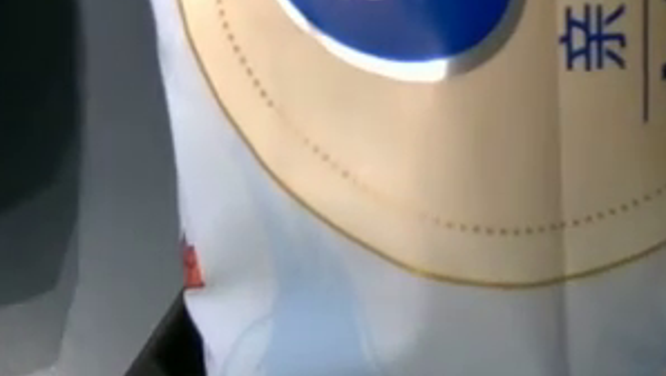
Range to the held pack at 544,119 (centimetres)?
roughly 6.4 centimeters

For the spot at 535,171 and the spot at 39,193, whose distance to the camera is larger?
the spot at 39,193

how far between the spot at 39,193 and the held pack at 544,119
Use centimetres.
roughly 15.6 centimeters

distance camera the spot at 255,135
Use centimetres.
roughly 7.4 centimeters

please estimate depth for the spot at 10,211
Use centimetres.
roughly 18.9 centimeters

